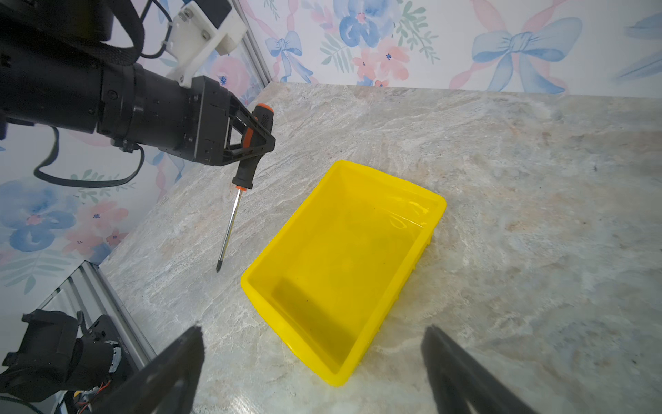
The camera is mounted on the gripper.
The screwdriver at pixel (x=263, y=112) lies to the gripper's left.
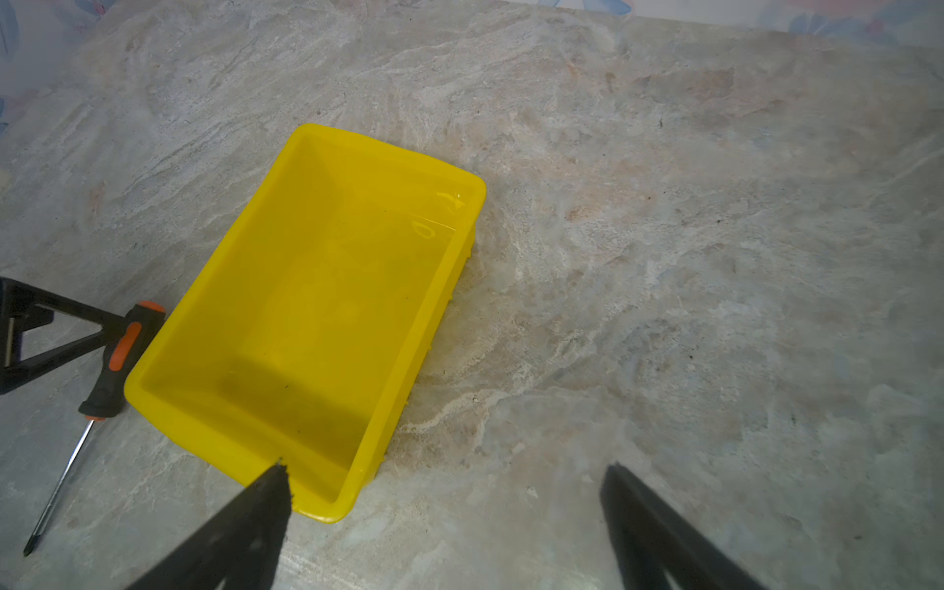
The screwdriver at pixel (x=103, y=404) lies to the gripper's left.
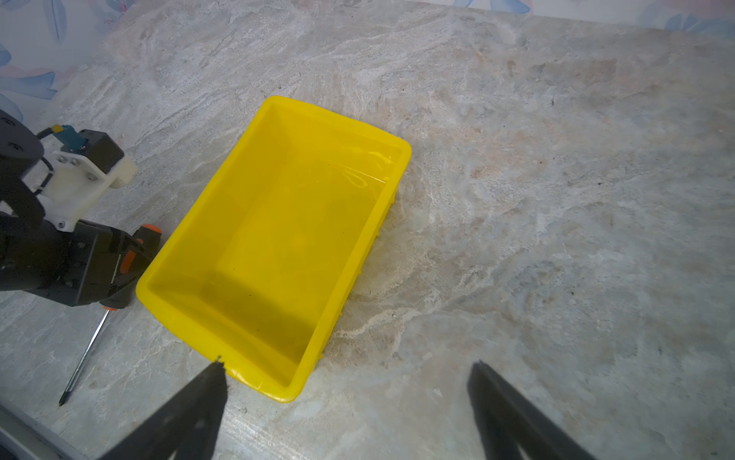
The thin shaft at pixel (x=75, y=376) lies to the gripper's left.
